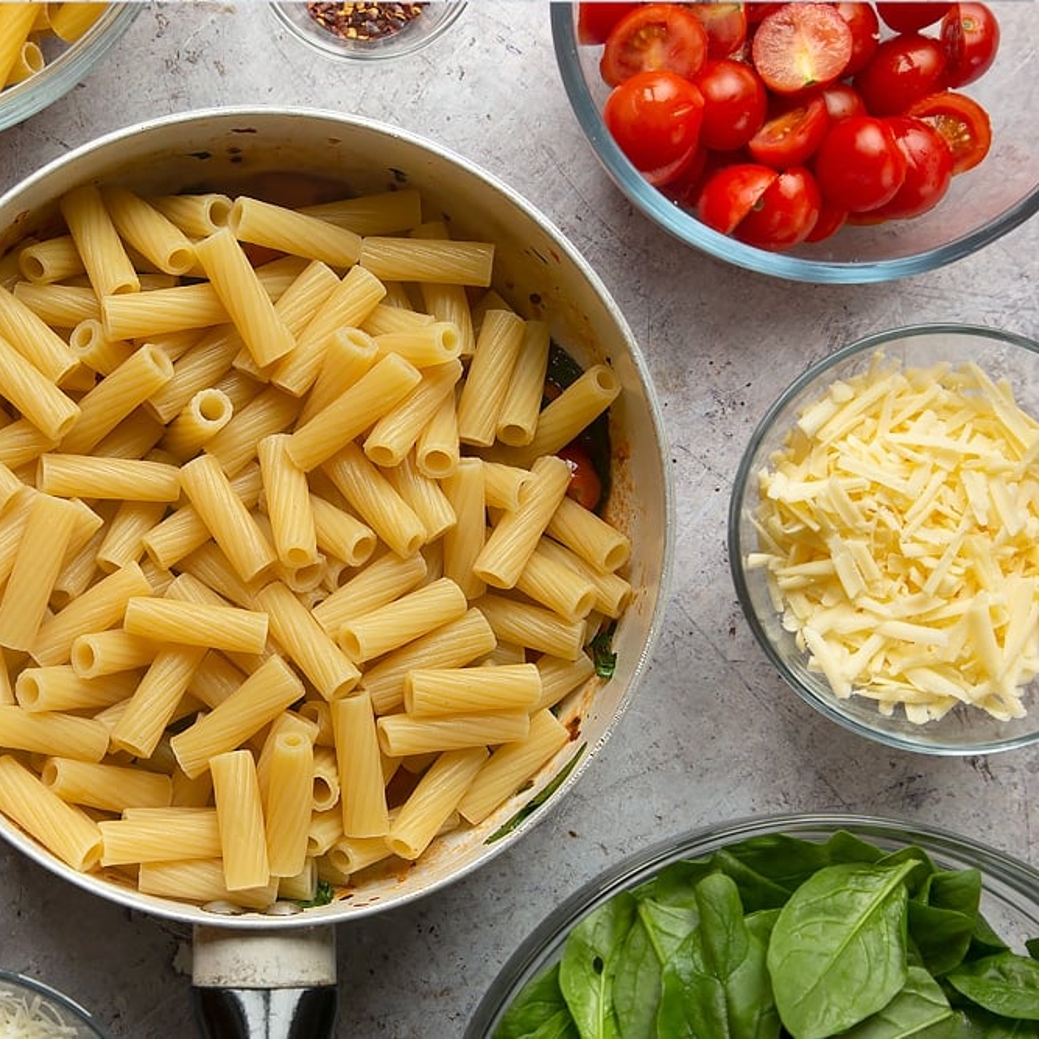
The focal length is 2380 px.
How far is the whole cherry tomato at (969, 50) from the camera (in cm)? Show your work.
Opposite edges: (963, 2), (963, 86)
Actual size ≈ 2.9 cm
Size in pixels = 86 - 2 = 84 px
Distance = focal length * actual size / size in pixels = 2380 * 2.9 / 84 = 82.2 cm
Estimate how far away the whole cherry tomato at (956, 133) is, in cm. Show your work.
Opposite edges: (931, 95), (982, 162)
Actual size ≈ 2.9 cm
Size in pixels = sqrt((982 - 931)^2 + (162 - 95)^2) = 84 px
Distance = focal length * actual size / size in pixels = 2380 * 2.9 / 84 = 82.2 cm
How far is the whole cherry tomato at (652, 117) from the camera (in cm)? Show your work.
Opposite edges: (649, 71), (649, 175)
Actual size ≈ 3.5 cm
Size in pixels = 175 - 71 = 104 px
Distance = focal length * actual size / size in pixels = 2380 * 3.5 / 104 = 80.1 cm
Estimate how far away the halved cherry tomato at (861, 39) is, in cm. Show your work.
Opposite edges: (842, 2), (852, 76)
Actual size ≈ 2.6 cm
Size in pixels = sqrt((852 - 842)^2 + (76 - 2)^2) = 75 px
Distance = focal length * actual size / size in pixels = 2380 * 2.6 / 75 = 82.5 cm
